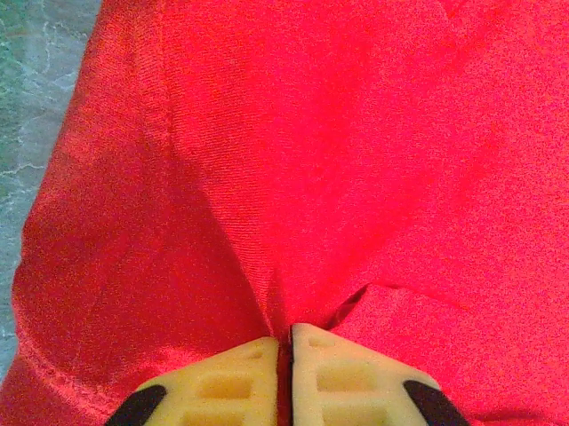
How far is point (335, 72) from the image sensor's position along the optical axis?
139 millimetres

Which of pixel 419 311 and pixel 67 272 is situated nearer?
pixel 67 272

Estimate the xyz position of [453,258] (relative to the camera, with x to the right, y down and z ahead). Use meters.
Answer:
(0.090, 0.023, 0.180)

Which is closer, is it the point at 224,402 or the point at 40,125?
the point at 224,402

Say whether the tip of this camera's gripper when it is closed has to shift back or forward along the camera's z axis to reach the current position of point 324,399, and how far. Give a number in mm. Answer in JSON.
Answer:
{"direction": "back", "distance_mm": 34}

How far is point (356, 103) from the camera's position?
0.144 metres

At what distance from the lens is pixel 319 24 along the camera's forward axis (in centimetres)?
13.2

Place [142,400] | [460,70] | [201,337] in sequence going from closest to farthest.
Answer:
[142,400] → [201,337] → [460,70]

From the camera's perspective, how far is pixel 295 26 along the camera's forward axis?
0.129 m

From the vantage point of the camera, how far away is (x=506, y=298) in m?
0.202

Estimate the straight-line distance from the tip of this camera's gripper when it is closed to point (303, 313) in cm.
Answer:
6.1

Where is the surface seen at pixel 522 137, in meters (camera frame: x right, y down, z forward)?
(0.126, -0.040, 0.180)

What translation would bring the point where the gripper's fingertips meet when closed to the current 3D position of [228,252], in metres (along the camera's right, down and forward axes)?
(-0.021, -0.020, 0.040)

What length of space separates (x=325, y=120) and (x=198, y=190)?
0.191 feet

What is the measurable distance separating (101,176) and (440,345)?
184 millimetres

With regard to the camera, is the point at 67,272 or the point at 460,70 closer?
the point at 67,272

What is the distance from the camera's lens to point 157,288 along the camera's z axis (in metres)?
0.131

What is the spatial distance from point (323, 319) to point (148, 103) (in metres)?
0.115

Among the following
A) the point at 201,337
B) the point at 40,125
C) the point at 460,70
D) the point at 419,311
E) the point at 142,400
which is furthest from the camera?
the point at 419,311

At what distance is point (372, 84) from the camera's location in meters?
0.145

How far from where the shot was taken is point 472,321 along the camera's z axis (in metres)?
0.196

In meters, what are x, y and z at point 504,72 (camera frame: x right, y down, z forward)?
(0.107, -0.068, 0.166)

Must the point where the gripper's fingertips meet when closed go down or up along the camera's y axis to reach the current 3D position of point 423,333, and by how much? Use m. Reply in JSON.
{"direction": "down", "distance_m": 0.028}

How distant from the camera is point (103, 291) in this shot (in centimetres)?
12.4

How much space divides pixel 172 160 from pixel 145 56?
0.035 m

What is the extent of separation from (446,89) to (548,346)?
18.7cm

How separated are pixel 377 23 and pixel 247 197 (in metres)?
0.086
